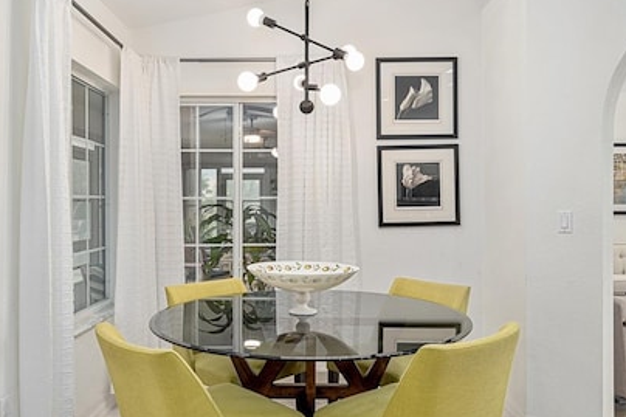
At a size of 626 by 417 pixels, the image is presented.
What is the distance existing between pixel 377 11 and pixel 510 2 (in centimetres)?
98

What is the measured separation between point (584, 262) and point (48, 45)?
2784 millimetres

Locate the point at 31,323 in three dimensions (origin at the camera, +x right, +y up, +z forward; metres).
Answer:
(-1.16, -0.47, 2.19)

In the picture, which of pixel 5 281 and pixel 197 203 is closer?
pixel 5 281

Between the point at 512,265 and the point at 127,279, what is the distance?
241cm

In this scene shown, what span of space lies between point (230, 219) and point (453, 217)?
1620 millimetres

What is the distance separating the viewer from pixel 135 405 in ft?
5.73

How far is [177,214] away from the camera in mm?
3749

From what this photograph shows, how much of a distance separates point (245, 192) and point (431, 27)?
5.90 feet

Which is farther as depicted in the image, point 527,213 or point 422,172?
point 422,172

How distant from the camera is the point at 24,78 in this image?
2.28m

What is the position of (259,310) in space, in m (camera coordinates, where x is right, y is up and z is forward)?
(-0.25, -0.47, 2.48)

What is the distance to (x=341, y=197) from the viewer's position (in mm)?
3770

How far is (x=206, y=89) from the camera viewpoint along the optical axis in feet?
12.8

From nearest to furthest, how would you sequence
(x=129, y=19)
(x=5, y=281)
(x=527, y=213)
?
1. (x=5, y=281)
2. (x=527, y=213)
3. (x=129, y=19)

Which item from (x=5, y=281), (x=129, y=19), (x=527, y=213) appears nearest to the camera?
(x=5, y=281)

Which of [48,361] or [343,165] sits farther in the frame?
[343,165]

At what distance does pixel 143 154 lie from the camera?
143 inches

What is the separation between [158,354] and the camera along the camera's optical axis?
1566 mm

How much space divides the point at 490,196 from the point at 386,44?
1313 mm

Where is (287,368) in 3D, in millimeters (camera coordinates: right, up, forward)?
(-124, -768, 2591)

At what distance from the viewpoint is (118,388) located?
1.79 metres

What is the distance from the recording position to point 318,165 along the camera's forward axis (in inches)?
147
